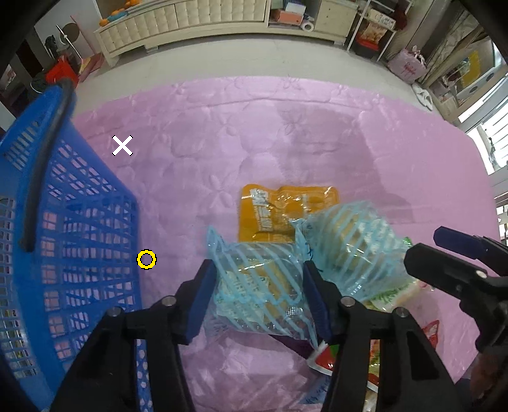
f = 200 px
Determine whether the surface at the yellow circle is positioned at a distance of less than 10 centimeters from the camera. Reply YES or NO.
NO.
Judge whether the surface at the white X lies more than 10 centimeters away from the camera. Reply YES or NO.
YES.
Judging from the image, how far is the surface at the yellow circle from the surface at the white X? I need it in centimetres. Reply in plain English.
Around 13.0 centimeters, point to point.
